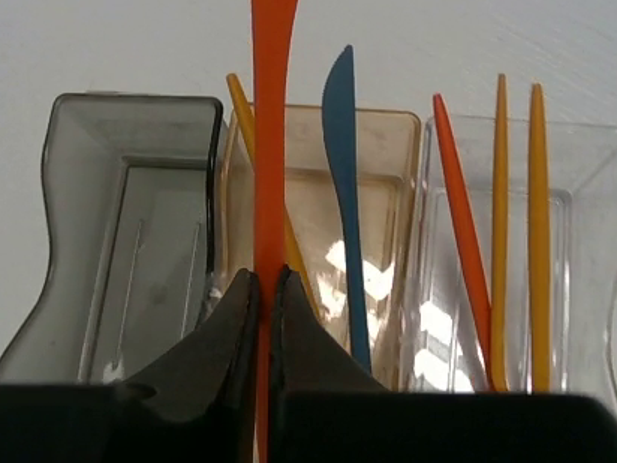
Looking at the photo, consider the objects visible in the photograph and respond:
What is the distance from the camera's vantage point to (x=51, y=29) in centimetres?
35.4

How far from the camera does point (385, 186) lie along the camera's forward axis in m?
0.302

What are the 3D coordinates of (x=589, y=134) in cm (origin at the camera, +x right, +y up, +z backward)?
(11.2, 3.9, -23.4)

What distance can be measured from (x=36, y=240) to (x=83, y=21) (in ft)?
0.455

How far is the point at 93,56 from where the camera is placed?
1.132 ft

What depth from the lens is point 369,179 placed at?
0.991 feet

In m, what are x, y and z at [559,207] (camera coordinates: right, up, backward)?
(0.123, 0.012, -0.289)

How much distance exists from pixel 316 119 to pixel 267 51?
13.1cm

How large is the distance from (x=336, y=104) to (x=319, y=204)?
74 millimetres

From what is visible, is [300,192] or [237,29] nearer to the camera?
[300,192]

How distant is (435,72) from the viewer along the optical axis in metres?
0.318

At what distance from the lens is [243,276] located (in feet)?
0.454

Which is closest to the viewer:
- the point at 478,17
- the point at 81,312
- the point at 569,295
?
the point at 569,295

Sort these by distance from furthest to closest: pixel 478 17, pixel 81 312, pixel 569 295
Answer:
pixel 478 17, pixel 81 312, pixel 569 295

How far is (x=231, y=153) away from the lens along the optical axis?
24.9cm

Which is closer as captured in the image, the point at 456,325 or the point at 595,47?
the point at 456,325

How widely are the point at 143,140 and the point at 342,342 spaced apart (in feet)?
0.464

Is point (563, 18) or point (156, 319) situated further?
point (563, 18)

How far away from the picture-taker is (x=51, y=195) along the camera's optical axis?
0.261 m

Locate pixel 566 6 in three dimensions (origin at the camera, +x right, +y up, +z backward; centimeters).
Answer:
(14.2, 12.3, -32.0)

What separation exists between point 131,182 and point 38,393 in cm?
29.9

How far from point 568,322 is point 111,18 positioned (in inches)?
12.03

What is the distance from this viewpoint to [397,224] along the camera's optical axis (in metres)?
0.296
